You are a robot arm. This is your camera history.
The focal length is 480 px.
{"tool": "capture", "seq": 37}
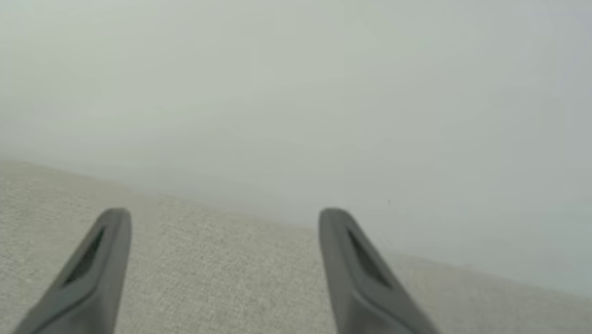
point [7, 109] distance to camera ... 0.603 m.
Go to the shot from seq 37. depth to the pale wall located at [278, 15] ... 0.485 m.
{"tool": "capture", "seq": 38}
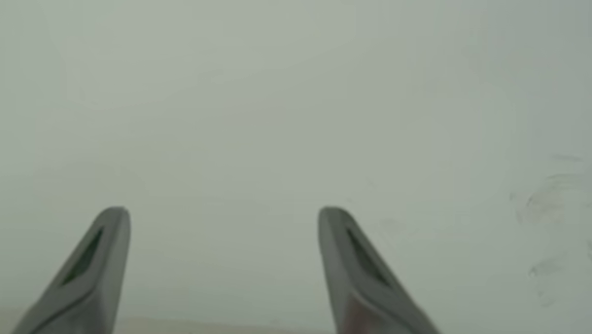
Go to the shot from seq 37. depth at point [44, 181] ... 0.364 m.
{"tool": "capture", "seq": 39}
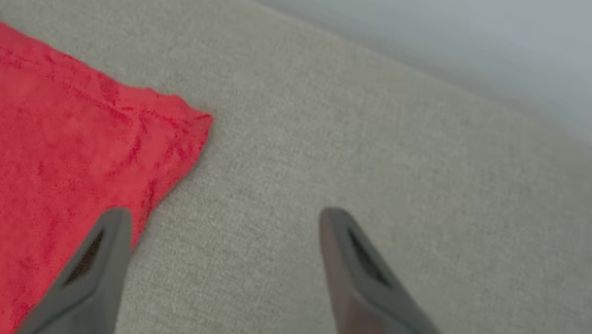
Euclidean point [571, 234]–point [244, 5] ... 0.260 m.
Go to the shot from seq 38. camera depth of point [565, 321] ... 0.692 m.
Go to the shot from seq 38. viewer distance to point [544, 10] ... 0.610 m.
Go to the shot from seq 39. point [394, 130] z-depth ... 0.317 m.
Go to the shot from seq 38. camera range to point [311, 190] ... 0.637 m.
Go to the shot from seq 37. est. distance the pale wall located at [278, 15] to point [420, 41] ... 0.137 m.
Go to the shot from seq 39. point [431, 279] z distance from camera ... 0.283 m.
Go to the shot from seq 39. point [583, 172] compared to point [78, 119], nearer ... Point [78, 119].
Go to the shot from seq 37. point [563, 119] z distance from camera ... 0.460 m.
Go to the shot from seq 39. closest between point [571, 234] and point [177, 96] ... Point [177, 96].
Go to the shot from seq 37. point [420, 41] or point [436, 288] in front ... Point [436, 288].
